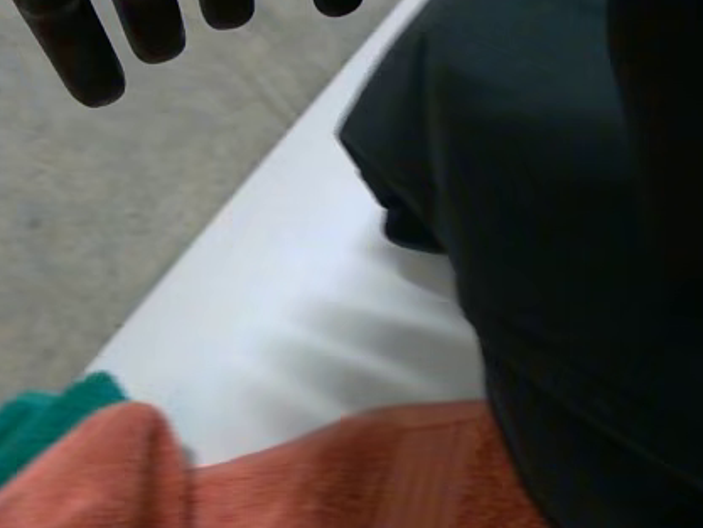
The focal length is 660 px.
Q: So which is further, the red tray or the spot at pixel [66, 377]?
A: not in frame
Q: I want to know how far the teal cloth located at [12, 432] is from the spot at pixel [280, 22].
A: 397mm
